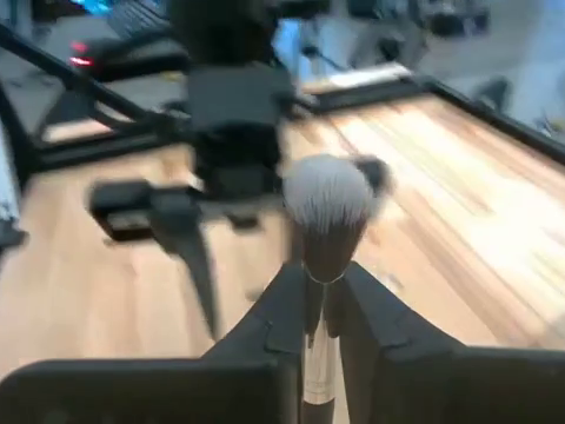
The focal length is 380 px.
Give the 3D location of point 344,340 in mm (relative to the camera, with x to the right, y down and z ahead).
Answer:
(13, 28, 82)

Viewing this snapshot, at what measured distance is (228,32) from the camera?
22.4cm

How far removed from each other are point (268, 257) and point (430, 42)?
13.179 ft

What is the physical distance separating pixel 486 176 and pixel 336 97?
0.318m

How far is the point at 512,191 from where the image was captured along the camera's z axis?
1.579ft

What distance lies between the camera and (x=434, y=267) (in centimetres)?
38.9

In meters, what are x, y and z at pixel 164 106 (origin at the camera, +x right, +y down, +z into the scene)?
(-0.234, -0.208, 0.755)

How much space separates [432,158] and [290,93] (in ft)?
1.366

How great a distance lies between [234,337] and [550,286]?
401 mm

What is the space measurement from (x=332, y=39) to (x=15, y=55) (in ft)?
11.498

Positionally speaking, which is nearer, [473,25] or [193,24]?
[193,24]

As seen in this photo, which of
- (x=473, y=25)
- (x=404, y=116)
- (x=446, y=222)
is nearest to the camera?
(x=446, y=222)

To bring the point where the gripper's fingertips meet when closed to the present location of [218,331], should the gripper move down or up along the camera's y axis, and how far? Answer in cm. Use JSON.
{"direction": "down", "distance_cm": 4.6}

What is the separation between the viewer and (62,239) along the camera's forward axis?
45.8cm

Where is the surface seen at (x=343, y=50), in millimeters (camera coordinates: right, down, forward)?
(523, -1394, 3303)

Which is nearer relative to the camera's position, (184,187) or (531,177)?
(184,187)

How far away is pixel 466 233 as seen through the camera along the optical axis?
16.78 inches

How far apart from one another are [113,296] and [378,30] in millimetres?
2903

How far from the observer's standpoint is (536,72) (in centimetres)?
301.3

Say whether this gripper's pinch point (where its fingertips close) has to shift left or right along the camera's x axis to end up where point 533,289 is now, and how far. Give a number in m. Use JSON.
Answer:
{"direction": "right", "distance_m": 0.229}

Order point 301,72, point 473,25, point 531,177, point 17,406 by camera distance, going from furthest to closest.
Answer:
point 473,25
point 301,72
point 531,177
point 17,406

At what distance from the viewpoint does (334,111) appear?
0.697 m

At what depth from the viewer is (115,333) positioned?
347mm

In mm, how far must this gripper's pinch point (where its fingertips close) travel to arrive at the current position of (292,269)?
14

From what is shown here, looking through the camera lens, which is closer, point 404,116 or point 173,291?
point 173,291

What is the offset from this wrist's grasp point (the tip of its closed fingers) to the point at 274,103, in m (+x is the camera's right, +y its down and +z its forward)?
(-0.014, -0.075, 0.089)

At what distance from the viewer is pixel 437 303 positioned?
355 mm
